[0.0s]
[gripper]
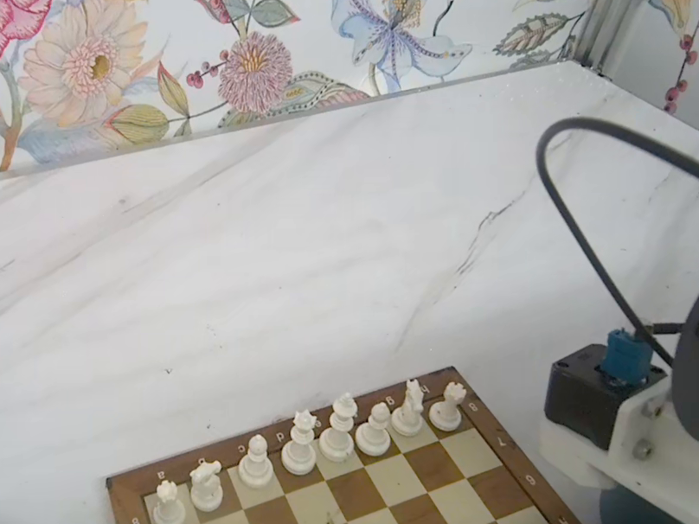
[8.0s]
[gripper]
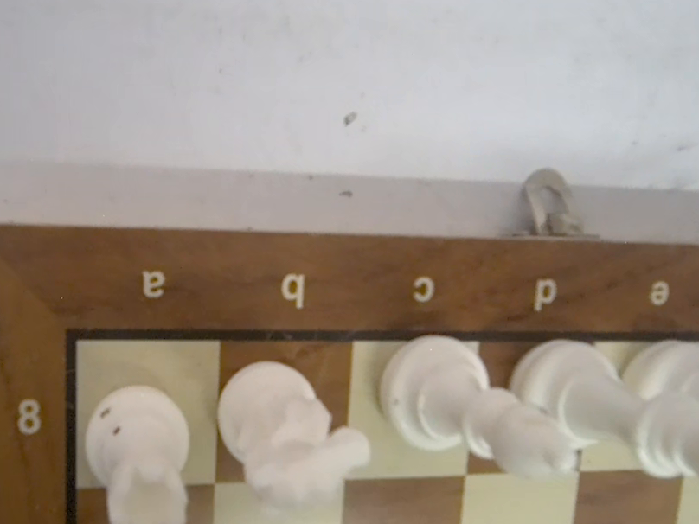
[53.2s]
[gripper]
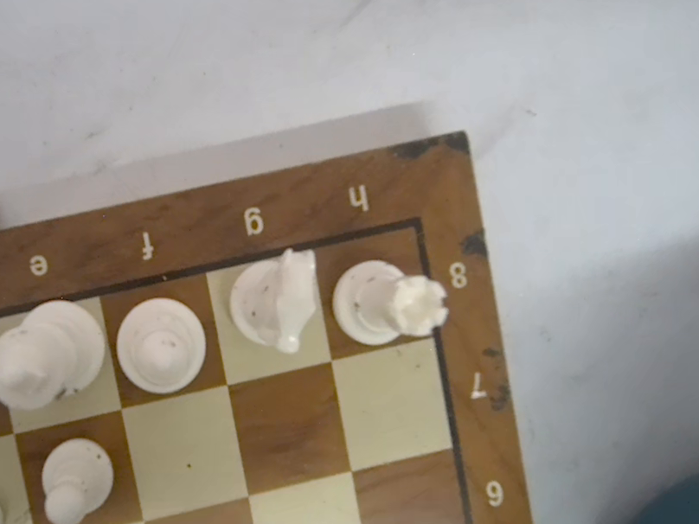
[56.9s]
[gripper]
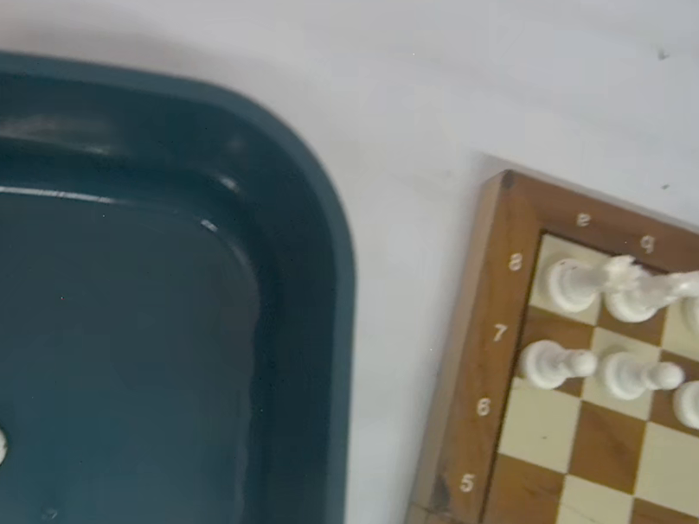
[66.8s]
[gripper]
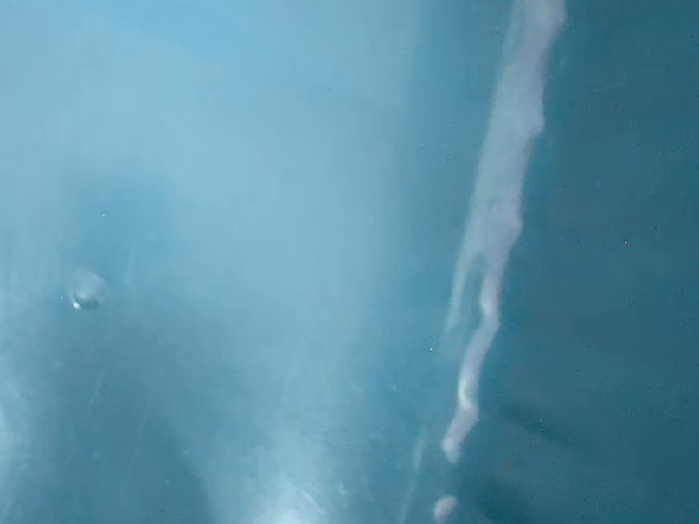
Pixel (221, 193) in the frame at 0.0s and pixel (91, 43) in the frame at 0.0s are 19.9 centimetres apart.
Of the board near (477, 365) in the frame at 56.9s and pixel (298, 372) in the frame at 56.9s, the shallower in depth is pixel (298, 372) in the frame at 56.9s.
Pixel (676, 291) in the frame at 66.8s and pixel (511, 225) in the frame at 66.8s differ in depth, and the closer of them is pixel (676, 291) in the frame at 66.8s.
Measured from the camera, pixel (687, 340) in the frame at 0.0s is 19.3 centimetres away.
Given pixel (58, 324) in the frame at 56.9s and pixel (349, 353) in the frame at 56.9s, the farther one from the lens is pixel (58, 324) in the frame at 56.9s.
